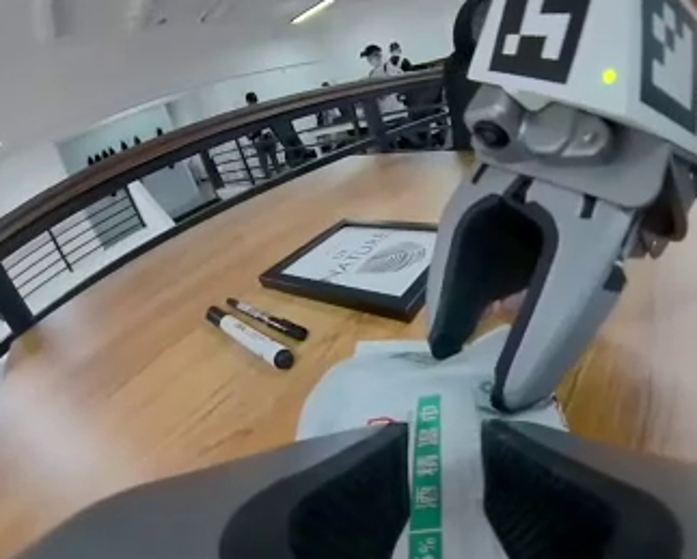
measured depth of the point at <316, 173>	92 cm
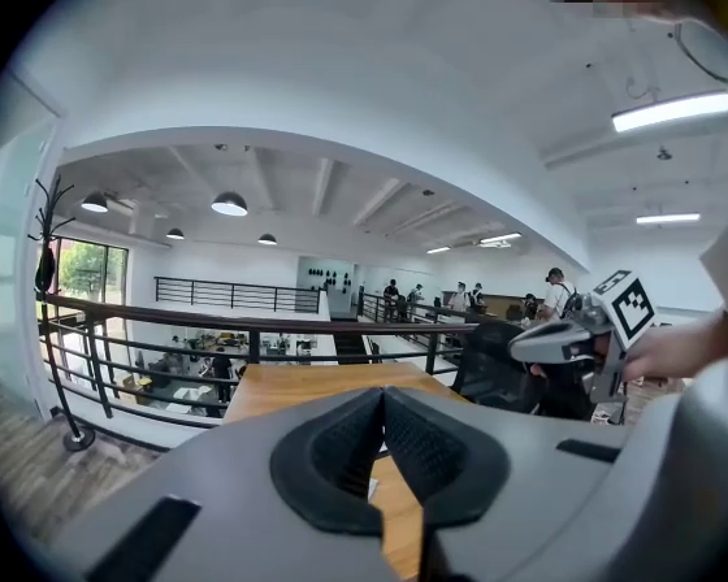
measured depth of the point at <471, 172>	158 cm
